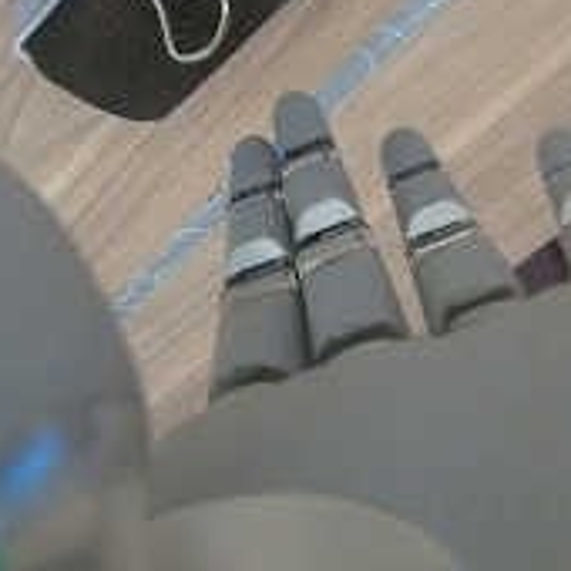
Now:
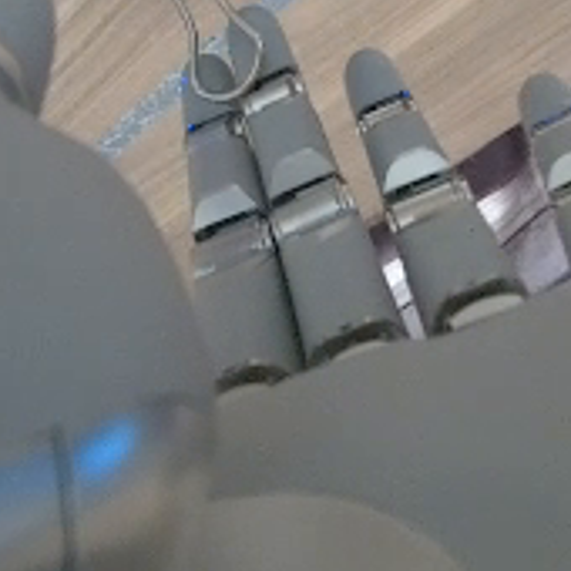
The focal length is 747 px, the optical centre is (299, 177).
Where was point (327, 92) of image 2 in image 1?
hidden
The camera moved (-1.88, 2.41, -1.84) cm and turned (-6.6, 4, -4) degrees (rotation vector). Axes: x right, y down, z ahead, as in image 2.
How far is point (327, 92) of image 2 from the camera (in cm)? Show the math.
In image 1: hidden, so can't triangulate
Depth by eye ~ 42.6 cm
